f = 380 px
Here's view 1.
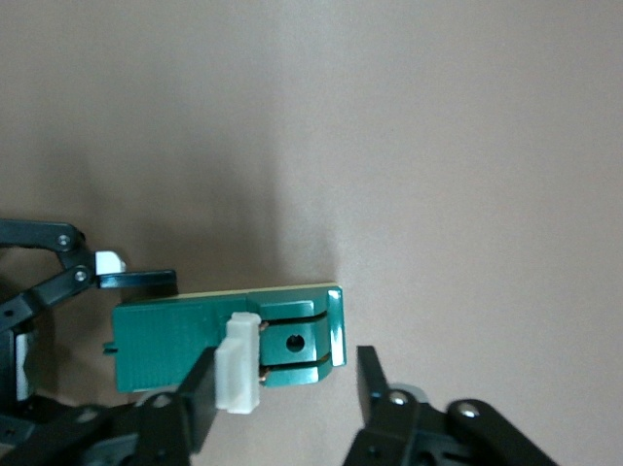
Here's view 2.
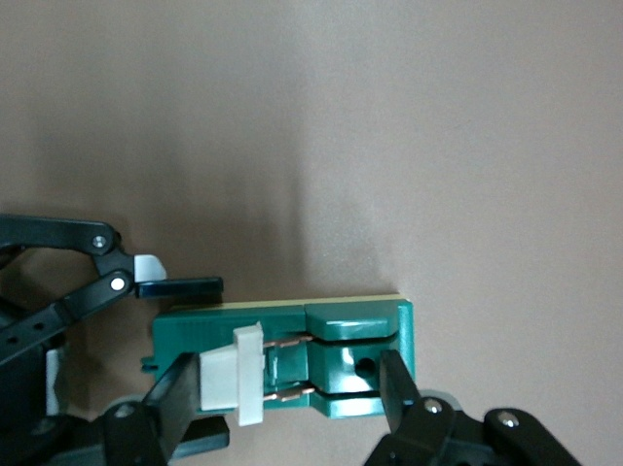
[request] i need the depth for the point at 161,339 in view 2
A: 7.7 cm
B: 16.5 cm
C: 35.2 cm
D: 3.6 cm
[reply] B: 16.5 cm
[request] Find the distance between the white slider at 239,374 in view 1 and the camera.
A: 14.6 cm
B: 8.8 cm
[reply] A: 14.6 cm
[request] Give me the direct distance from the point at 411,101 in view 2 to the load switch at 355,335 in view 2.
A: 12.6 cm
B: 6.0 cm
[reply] A: 12.6 cm
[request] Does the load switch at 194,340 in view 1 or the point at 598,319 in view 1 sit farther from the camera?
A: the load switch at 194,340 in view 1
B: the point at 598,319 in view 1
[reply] B: the point at 598,319 in view 1
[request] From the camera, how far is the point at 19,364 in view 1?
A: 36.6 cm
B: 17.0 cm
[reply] B: 17.0 cm
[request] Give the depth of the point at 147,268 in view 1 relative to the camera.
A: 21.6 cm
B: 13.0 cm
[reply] A: 21.6 cm
